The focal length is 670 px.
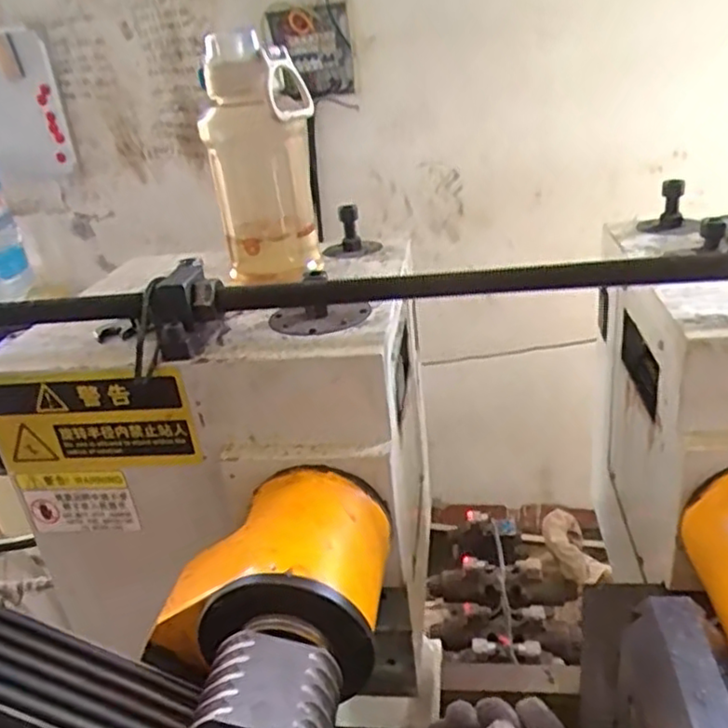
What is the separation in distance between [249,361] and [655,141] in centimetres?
136.0

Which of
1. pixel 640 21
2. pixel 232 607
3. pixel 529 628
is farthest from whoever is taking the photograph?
pixel 640 21

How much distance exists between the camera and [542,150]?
5.283ft

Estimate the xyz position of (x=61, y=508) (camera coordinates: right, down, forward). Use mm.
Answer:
(-296, 142, 656)

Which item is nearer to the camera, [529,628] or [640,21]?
[529,628]

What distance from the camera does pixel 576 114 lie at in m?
1.571

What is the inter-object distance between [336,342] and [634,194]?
4.298 ft

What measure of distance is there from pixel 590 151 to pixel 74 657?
153.4 cm

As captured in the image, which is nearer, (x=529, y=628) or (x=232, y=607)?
(x=232, y=607)

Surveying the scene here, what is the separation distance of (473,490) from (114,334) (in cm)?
162.6

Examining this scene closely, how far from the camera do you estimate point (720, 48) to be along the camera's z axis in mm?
1455

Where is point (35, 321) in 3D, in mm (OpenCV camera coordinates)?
(-310, -40, 633)

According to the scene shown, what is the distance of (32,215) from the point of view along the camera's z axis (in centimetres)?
172.7

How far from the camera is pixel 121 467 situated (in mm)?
624

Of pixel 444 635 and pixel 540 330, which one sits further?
pixel 540 330

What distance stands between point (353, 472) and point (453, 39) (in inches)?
47.78

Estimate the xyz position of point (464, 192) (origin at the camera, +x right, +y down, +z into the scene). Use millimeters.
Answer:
(250, -429, 1674)

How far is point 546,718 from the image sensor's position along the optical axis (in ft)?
1.473

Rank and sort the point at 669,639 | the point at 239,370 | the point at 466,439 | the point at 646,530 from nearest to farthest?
the point at 669,639, the point at 239,370, the point at 646,530, the point at 466,439

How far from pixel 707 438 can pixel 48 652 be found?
50.3cm

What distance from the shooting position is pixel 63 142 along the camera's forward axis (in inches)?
60.92

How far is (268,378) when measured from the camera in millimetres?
566

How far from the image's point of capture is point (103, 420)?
60.2 cm
